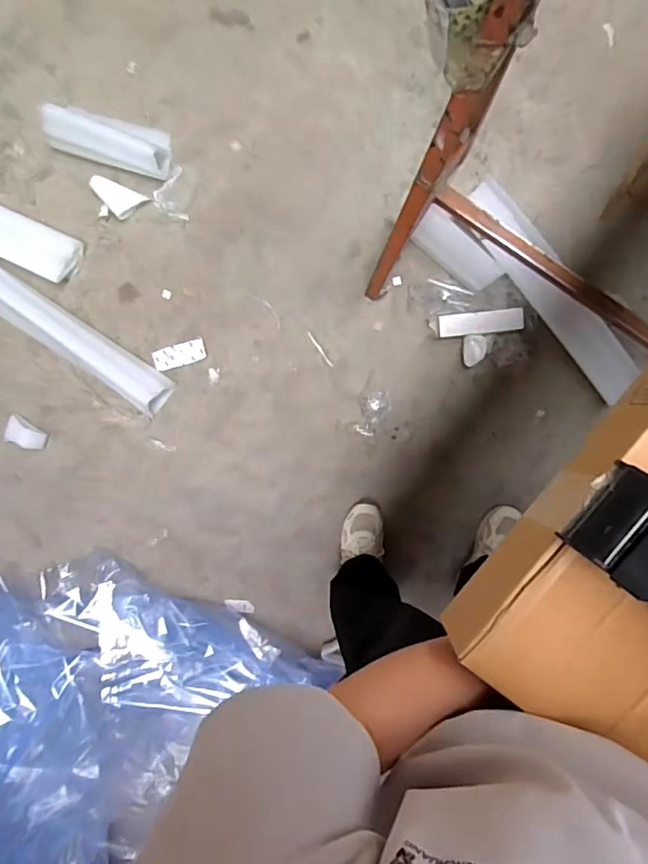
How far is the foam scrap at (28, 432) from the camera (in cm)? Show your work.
Endpoints: (5, 425), (46, 444)
Physical size: about 10.4 cm
Size in pixels = sqrt((46 - 5)^2 + (444 - 425)^2) = 45 px
Focal length: about 530 px
Depth = focal length * physical size / size in pixels = 530 * 10.4 / 45 = 122.5 cm
